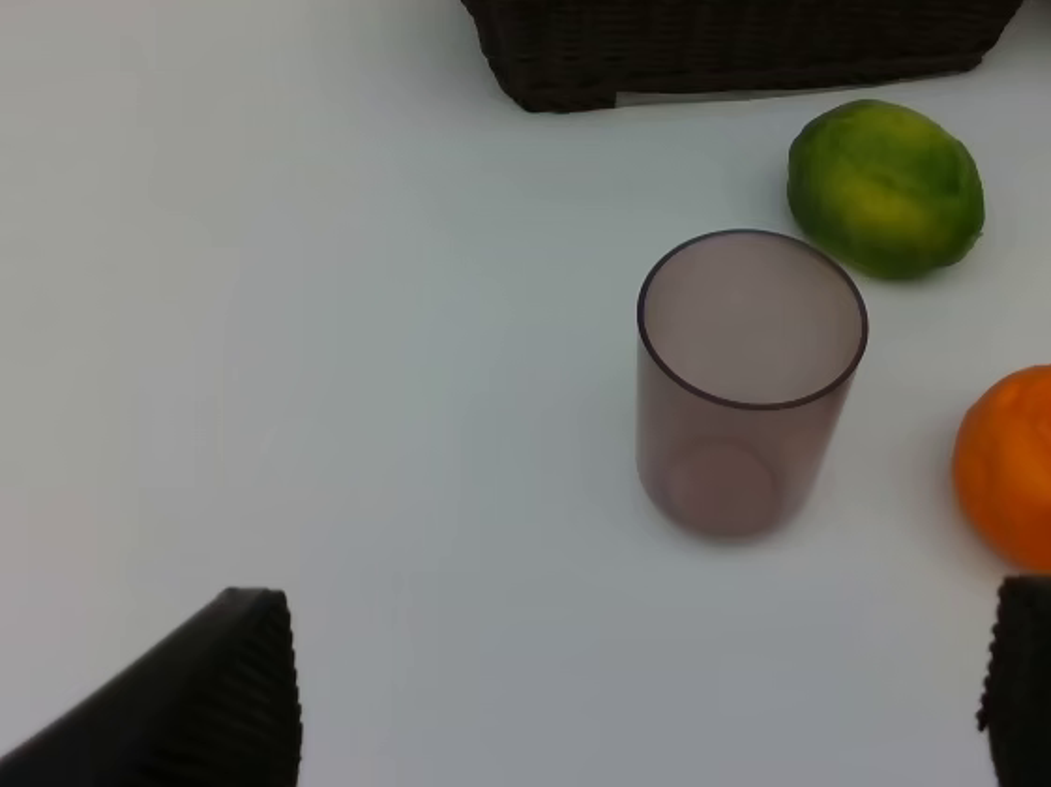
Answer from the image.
the cup at (750,379) how wide
6.4 centimetres.

